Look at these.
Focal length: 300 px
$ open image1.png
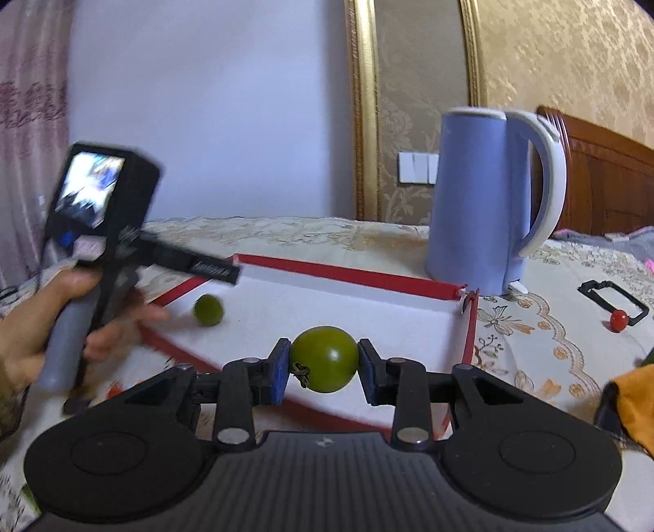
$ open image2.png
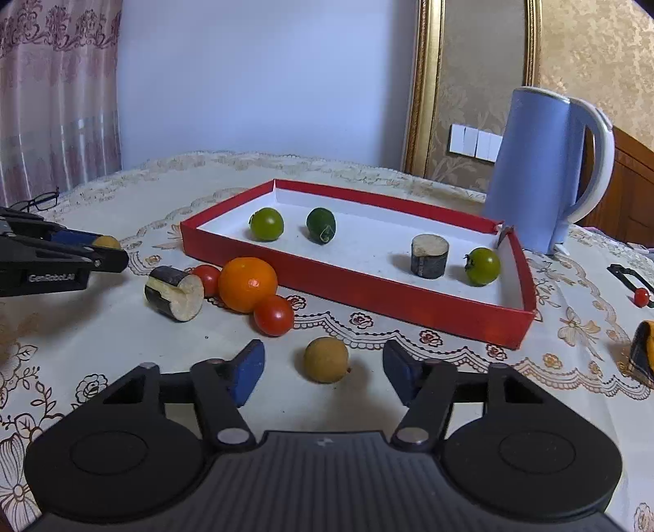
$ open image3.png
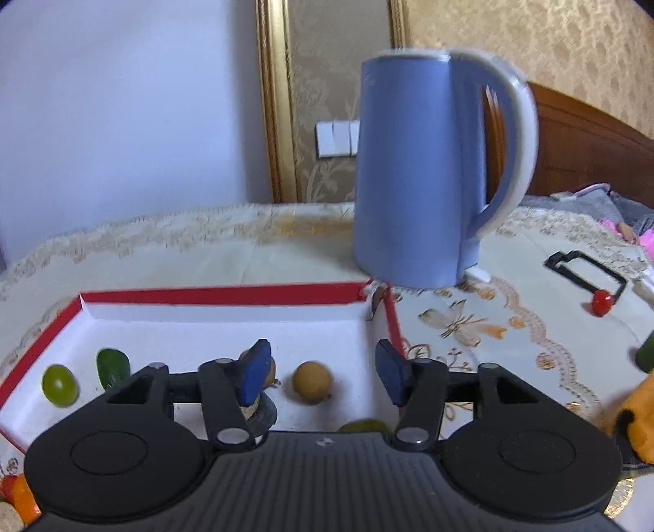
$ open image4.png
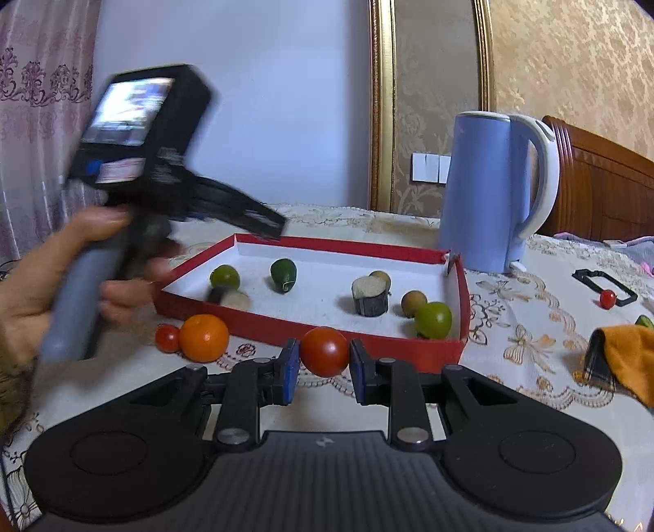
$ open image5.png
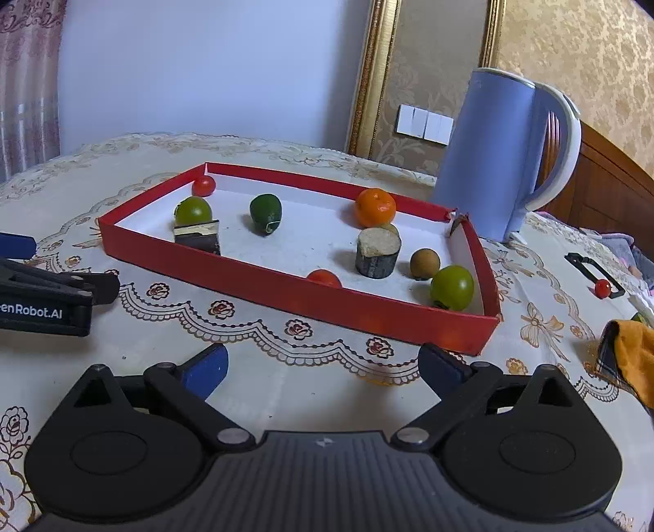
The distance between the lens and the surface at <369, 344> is 189mm.
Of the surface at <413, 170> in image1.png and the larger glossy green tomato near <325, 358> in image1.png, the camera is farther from the surface at <413, 170> in image1.png.
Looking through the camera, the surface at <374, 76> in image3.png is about 239mm away.
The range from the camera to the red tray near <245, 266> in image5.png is 183mm.
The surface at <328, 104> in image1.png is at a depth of 865mm.
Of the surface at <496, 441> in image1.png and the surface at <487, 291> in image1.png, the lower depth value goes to the surface at <496, 441> in image1.png.
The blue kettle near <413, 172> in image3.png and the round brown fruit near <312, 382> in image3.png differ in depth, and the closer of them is the round brown fruit.
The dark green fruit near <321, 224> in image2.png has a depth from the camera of 307mm.
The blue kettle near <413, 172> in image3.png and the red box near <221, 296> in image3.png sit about 199mm from each other.
